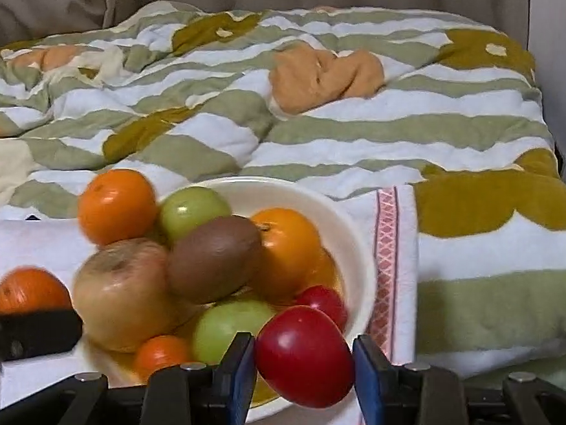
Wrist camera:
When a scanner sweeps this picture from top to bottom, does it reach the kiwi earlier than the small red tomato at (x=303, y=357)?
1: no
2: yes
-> 2
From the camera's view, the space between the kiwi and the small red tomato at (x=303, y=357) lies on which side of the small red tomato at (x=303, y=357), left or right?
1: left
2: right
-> 1
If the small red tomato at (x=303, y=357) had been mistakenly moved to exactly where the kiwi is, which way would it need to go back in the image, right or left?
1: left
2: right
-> 2
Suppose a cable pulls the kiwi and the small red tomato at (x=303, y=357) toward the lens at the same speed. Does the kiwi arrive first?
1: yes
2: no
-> 2
